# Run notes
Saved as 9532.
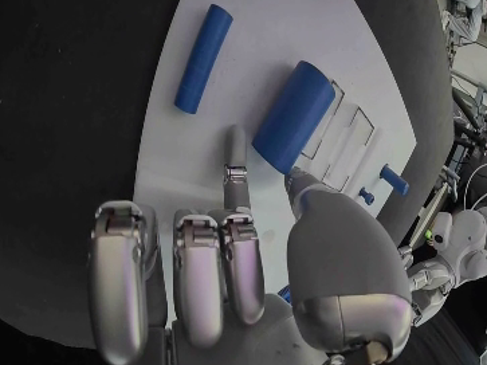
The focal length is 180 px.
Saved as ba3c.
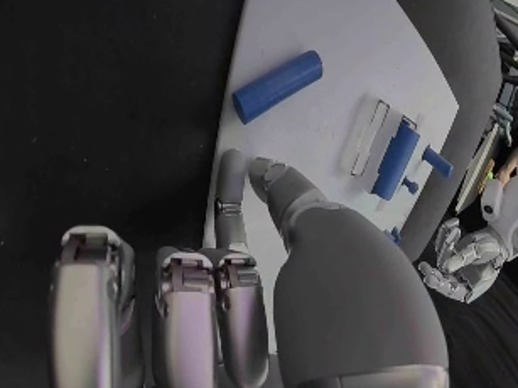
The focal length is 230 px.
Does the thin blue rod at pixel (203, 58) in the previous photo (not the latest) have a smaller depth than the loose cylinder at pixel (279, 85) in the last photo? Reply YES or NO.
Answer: YES
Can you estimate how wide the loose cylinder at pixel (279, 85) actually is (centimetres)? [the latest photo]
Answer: 1.5 cm
